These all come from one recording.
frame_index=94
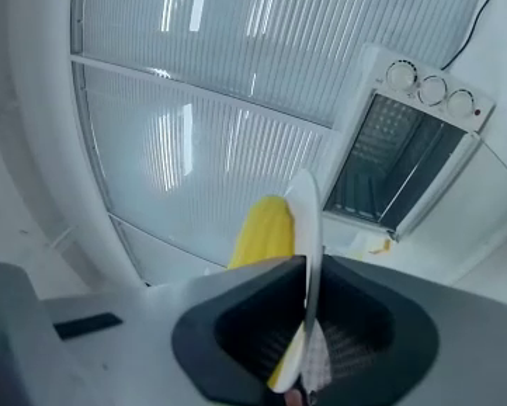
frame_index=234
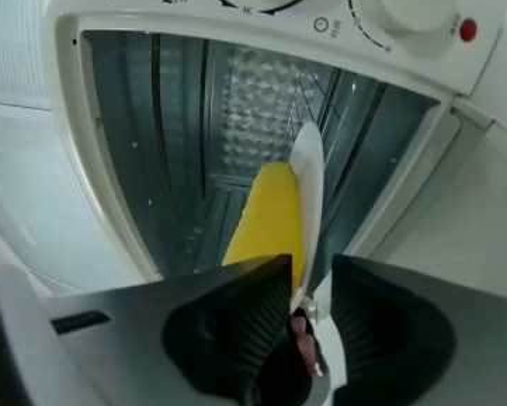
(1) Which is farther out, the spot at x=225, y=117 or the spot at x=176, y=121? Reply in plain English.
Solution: When the spot at x=225, y=117 and the spot at x=176, y=121 are compared by camera distance, the farther is the spot at x=225, y=117.
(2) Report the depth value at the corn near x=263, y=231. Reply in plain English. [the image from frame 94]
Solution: From where the picture was taken, the corn near x=263, y=231 is about 149 millimetres away.
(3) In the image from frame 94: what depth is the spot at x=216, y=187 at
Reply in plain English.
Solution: The spot at x=216, y=187 sits 987 millimetres from the camera.
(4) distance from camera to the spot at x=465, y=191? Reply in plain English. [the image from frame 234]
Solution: The distance between the lens and the spot at x=465, y=191 is 102 millimetres.
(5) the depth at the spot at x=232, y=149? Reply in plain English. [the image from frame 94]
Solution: The estimated depth of the spot at x=232, y=149 from the camera is 821 millimetres.
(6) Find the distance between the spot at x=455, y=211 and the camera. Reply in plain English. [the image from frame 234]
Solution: The distance from the camera to the spot at x=455, y=211 is 111 millimetres.
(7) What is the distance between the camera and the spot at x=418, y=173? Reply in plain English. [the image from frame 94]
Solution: The spot at x=418, y=173 is at a depth of 368 millimetres.
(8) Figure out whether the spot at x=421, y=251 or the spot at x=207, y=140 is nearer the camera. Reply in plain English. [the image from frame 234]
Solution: Of the spot at x=421, y=251 and the spot at x=207, y=140, the one nearer the lens is the spot at x=421, y=251.
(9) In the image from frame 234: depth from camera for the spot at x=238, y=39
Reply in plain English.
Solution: The photo places the spot at x=238, y=39 at a depth of 75 millimetres.
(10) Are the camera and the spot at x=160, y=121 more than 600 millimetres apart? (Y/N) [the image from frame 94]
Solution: Y
